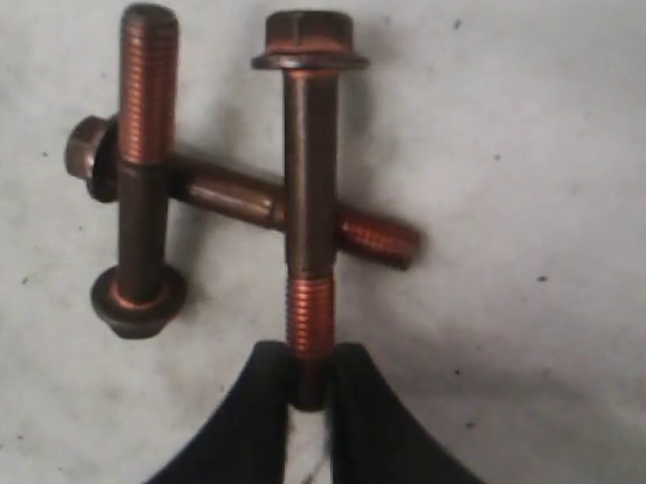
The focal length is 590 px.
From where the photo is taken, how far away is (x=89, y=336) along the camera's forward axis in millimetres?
152

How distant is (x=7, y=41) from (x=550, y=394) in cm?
14.2

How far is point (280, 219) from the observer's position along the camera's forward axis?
115mm

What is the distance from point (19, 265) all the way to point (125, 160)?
0.213ft

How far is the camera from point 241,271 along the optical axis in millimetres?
133

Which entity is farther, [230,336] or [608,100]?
[230,336]

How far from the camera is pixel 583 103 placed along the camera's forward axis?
10.2 centimetres

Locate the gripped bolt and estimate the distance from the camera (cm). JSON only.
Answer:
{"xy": [311, 191], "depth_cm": 10.3}

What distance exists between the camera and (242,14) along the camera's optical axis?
0.115m

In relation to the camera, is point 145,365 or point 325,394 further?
point 145,365

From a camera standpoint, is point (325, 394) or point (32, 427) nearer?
point (325, 394)

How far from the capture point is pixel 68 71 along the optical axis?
131 mm

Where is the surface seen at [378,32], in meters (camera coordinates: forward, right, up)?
(0.108, 0.010, 0.039)

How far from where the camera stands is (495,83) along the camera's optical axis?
0.105 metres

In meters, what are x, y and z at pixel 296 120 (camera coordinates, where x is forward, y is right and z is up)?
(0.099, -0.005, 0.021)

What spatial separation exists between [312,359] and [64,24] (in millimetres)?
91

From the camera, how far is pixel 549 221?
0.109 m

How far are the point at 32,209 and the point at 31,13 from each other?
1.84 inches
